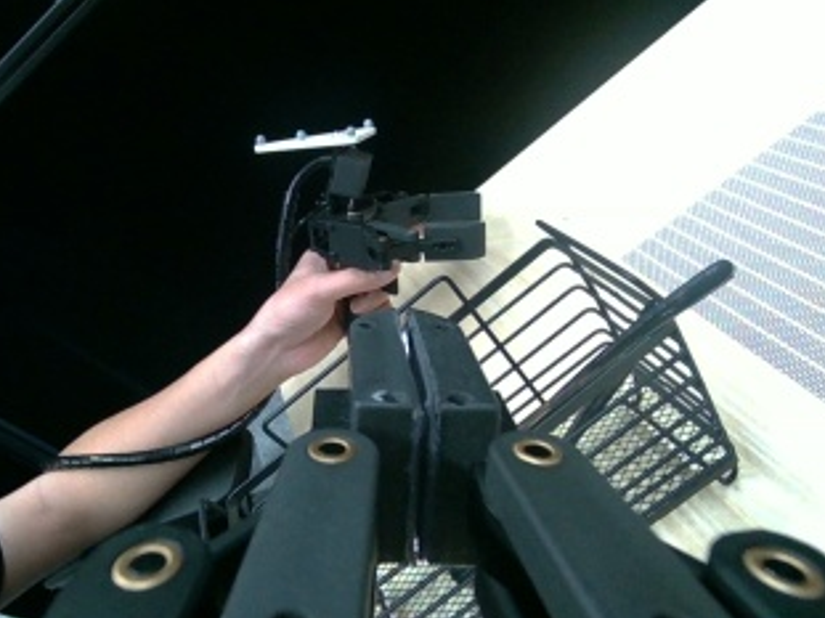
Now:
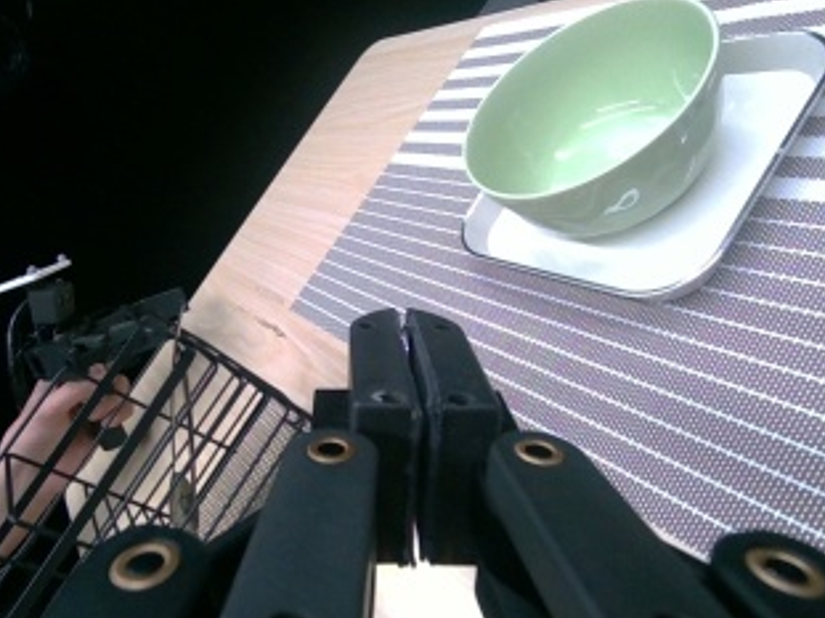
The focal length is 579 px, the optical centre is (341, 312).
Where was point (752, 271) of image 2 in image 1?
out of view
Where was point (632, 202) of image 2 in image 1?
out of view
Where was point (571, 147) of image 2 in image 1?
out of view
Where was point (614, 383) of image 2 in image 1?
out of view
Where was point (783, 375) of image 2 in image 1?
out of view
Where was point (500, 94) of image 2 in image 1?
out of view
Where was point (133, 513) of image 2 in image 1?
hidden
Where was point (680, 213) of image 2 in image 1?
out of view
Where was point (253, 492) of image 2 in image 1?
hidden
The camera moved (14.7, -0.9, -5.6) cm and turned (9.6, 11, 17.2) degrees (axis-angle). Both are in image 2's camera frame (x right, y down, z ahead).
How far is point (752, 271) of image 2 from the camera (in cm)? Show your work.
Same point in image 1: out of view, so can't triangulate
Depth ≈ 24.4 cm
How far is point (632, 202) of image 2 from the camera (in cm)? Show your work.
Same point in image 1: out of view, so can't triangulate
Depth ≈ 25.7 cm
